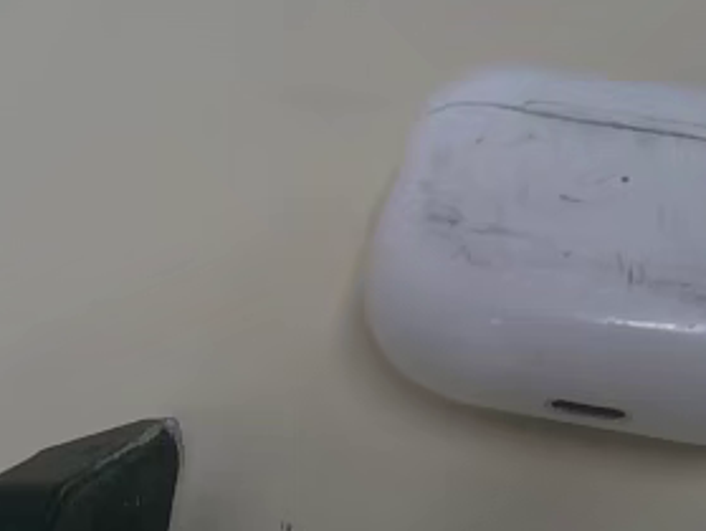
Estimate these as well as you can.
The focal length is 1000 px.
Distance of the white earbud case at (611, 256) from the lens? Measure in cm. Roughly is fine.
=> 10 cm.
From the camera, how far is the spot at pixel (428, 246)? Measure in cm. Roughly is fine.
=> 10 cm.
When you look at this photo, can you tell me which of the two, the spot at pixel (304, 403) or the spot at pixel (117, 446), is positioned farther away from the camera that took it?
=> The spot at pixel (304, 403).
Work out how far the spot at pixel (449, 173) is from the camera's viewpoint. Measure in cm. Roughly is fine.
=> 11 cm.
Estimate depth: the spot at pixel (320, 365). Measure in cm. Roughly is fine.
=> 12 cm.
